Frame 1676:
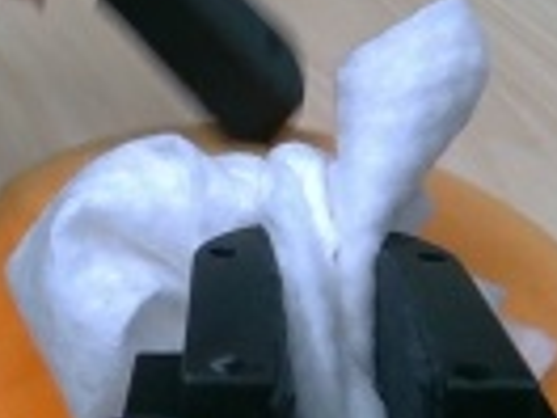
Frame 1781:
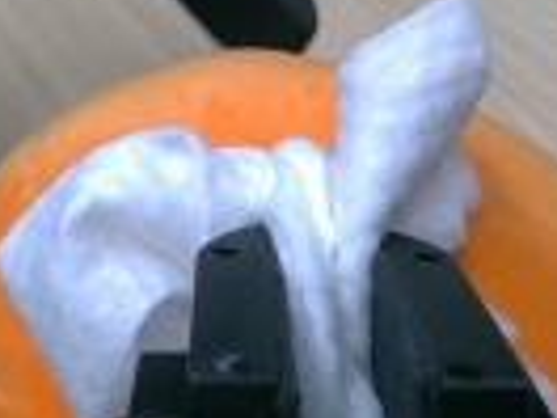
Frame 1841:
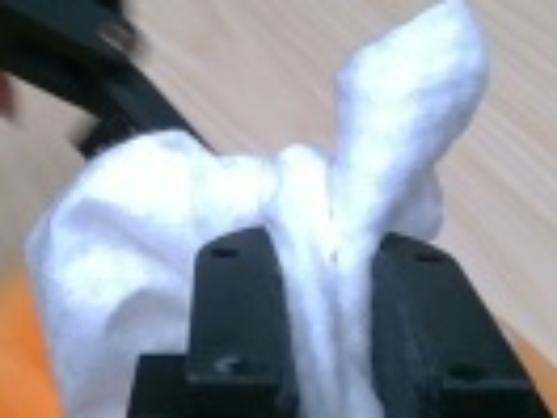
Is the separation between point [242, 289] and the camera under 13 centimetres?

yep

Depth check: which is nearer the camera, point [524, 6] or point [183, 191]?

Closer: point [183, 191]

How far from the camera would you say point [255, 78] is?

Around 35.7 centimetres.

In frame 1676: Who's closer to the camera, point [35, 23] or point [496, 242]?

Point [496, 242] sits closer.

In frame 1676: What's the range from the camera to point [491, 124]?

About 27.6 centimetres.

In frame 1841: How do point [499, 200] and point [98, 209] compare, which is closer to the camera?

Going with point [98, 209].

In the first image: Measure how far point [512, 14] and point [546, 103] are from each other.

Best guess: 4.4 centimetres.

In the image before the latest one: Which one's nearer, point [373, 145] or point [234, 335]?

Point [234, 335] is nearer.

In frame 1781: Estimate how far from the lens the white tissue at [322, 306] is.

I'd say 9.2 centimetres.

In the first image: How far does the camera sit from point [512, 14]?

Looks like 31.1 centimetres.

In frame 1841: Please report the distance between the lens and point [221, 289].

The depth is 7.7 centimetres.

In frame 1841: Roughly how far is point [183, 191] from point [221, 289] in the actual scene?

My estimate is 1.5 centimetres.

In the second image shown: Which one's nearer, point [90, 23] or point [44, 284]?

Point [44, 284] is closest.

